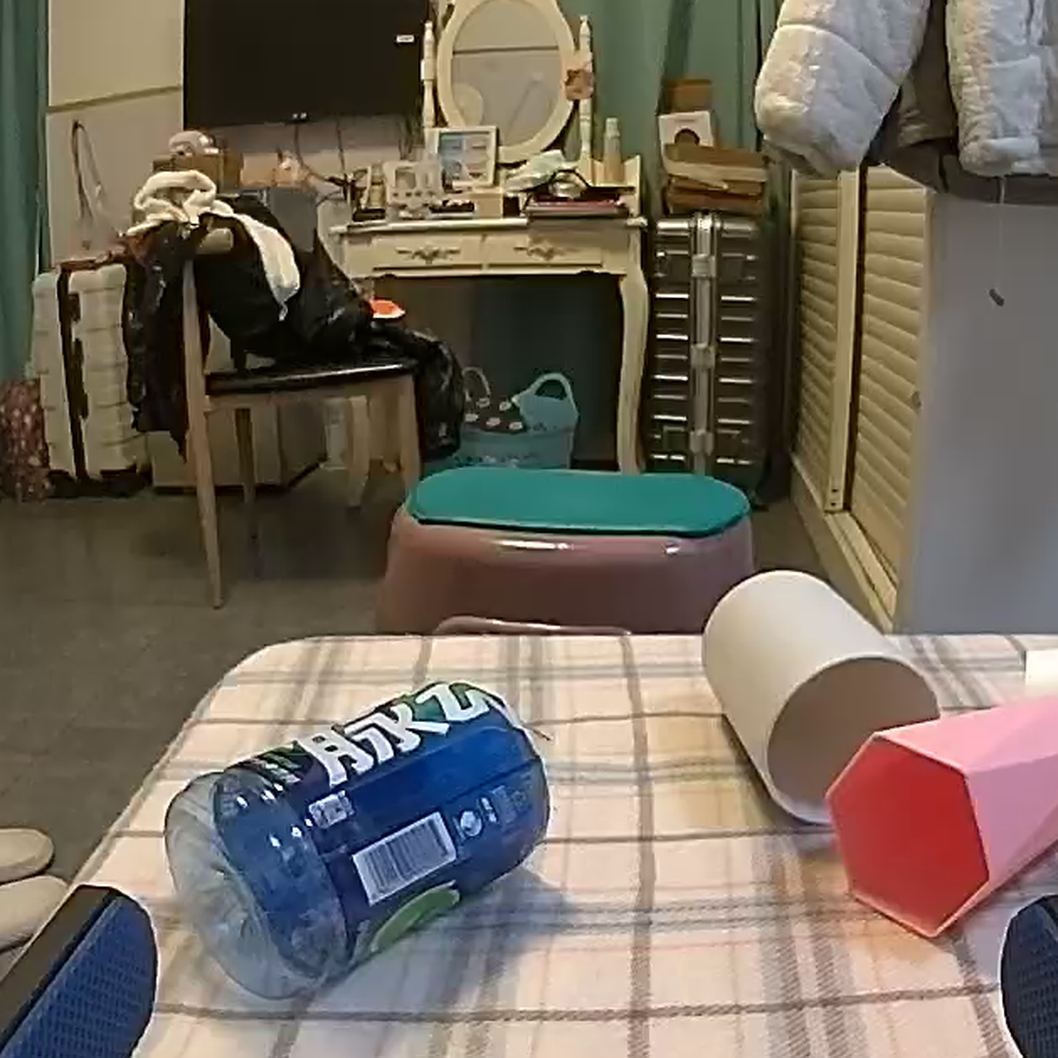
Operator: Of the two sideways gaps around the plain white cup at pixel [818, 692], is the gap to the left border the larger one?
(A) yes
(B) no
Robot: A
Operator: Would a left-to-right scan of this photo reach the round stool at pixel [566, 549] before the blue-labelled plastic bottle at pixel [364, 843]?
(A) no
(B) yes
Robot: A
Operator: If you cut the photo vertically between the pink faceted cup at pixel [961, 809] and the blue-labelled plastic bottle at pixel [364, 843], would the blue-labelled plastic bottle at pixel [364, 843] be on the left-hand piece?
(A) no
(B) yes
Robot: B
Operator: If a grayscale depth render shows close things white and distant things black, which would be whiter, the blue-labelled plastic bottle at pixel [364, 843] or the round stool at pixel [566, 549]?
(A) the round stool
(B) the blue-labelled plastic bottle
Robot: B
Operator: Would turning the camera left swing it toward or away from the plain white cup at pixel [818, 692]?
(A) toward
(B) away from
Robot: B
